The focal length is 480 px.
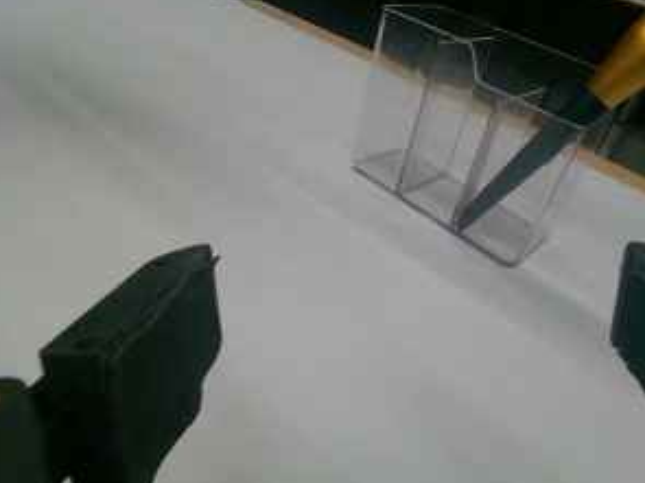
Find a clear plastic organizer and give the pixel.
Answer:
(471, 127)

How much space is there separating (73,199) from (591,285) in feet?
0.91

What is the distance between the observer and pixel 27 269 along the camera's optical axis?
0.666 ft

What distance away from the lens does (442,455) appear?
6.37 inches

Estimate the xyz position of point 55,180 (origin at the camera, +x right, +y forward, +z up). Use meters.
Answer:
(-0.133, 0.253, 0.031)

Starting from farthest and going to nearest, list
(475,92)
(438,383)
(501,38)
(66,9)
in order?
(66,9) > (501,38) > (475,92) > (438,383)

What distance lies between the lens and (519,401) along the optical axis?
0.18 metres

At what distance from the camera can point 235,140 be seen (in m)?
0.32

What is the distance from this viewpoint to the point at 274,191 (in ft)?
0.91

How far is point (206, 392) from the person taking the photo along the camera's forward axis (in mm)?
170

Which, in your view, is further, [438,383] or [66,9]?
[66,9]

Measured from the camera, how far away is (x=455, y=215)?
0.27m

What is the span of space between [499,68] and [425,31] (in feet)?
0.21

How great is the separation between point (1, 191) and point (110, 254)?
70mm

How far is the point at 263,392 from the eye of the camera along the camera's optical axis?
17.3 cm

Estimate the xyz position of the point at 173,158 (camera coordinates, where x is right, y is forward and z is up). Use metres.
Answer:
(-0.086, 0.288, 0.049)

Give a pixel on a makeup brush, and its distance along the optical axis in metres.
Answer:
(615, 86), 0.208 metres

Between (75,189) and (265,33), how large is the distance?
1.110 ft

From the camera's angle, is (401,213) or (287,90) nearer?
(401,213)
